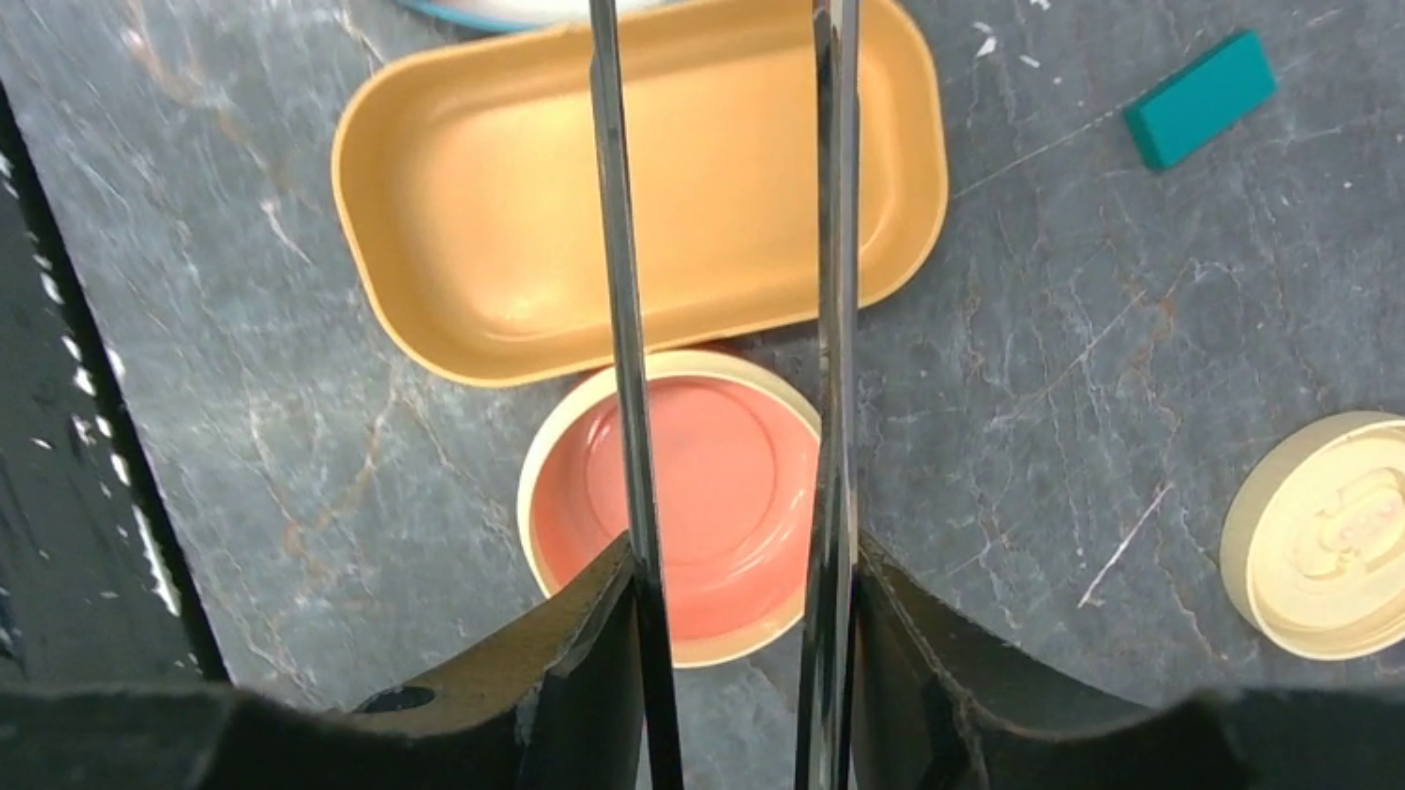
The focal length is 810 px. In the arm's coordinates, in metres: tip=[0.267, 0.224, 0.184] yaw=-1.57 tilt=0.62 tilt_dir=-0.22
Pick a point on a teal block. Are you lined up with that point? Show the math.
Teal block: pixel (1223, 85)
Where the gripper would land if lowered vertically: (683, 373)
Error right in the picture ≈ 0.201 m
Error up in the picture ≈ 0.104 m
Picture right, in the arm's axes = (cos(yaw), sin(yaw)) = (cos(-1.57), sin(-1.57)) = (0.001, -1.000)
Picture up, in the arm's axes = (-sin(yaw), cos(yaw)) = (1.000, 0.001)
Move = error right × picture right + error up × picture up = 0.201 × (0.001, -1.000) + 0.104 × (1.000, 0.001) = (0.104, -0.201) m
New position = tip + move = (0.267, 0.224) + (0.104, -0.201) = (0.371, 0.023) m
Length of the move = √(0.104² + (-0.201)²) = 0.226 m
Lined up (within 0.02 m)? 0.226 ≥ 0.02, so no
